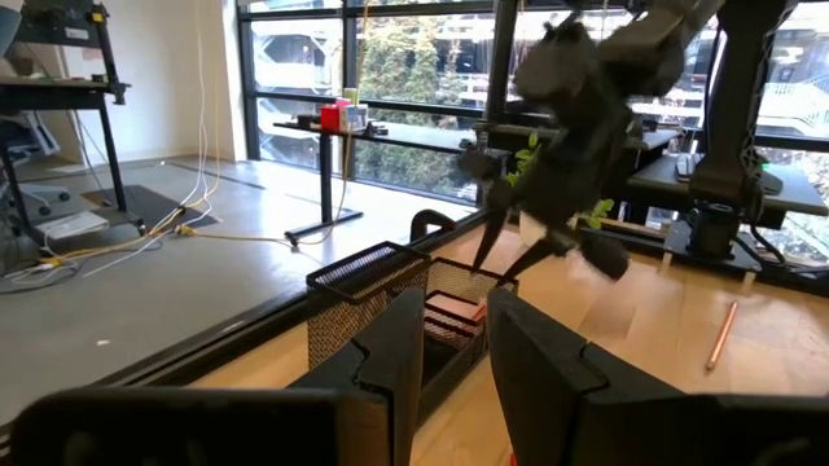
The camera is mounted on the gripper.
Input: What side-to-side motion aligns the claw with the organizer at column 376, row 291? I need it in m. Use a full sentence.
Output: Relative to the jaws, the side-to-side position of the organizer at column 376, row 291 is 0.045 metres left.
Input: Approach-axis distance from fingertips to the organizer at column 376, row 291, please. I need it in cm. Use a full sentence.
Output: To be level with the organizer at column 376, row 291, the gripper must still advance 20.7 centimetres.
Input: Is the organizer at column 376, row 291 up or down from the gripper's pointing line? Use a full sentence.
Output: In the gripper's own frame, the vertical direction toward the organizer at column 376, row 291 is down.
